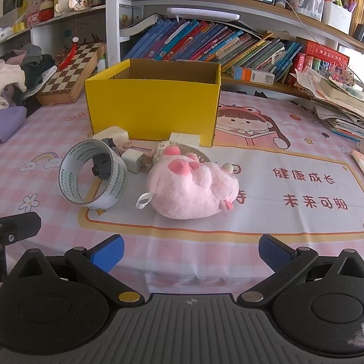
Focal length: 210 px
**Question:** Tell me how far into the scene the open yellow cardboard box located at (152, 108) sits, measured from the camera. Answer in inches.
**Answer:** 13.0 inches

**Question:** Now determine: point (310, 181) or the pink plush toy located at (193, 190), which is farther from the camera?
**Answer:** point (310, 181)

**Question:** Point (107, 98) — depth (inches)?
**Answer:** 12.8 inches

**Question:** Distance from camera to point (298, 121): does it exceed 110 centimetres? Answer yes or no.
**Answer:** no

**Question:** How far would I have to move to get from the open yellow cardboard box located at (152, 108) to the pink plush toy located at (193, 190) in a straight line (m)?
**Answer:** 0.189 metres

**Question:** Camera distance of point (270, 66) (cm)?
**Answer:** 61.7 centimetres

